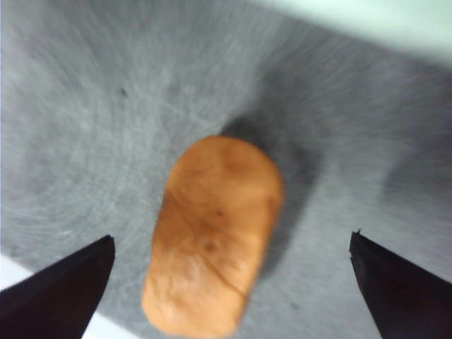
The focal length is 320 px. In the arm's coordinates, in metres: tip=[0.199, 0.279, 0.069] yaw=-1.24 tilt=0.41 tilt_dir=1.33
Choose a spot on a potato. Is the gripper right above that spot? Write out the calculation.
Potato: pixel (213, 232)
Spot straight below the gripper: (234, 244)
Error right in the image ~ -0.009 m
Error up in the image ~ 0.004 m
Image right, in the arm's axes = (cos(yaw), sin(yaw)) = (cos(-1.24), sin(-1.24)) = (0.325, -0.946)
Image up, in the arm's axes = (-sin(yaw), cos(yaw)) = (0.946, 0.325)
Move = error right * image right + error up * image up = -0.009 * (0.325, -0.946) + 0.004 * (0.946, 0.325) = (0.001, 0.010) m
Target = tip + move = (0.199, 0.279) + (0.001, 0.010) = (0.200, 0.289) m
Distance to move = sqrt(0.001**2 + 0.010**2) = 0.010 m
Lined up (within 0.02 m)? 0.010 < 0.02, so yes
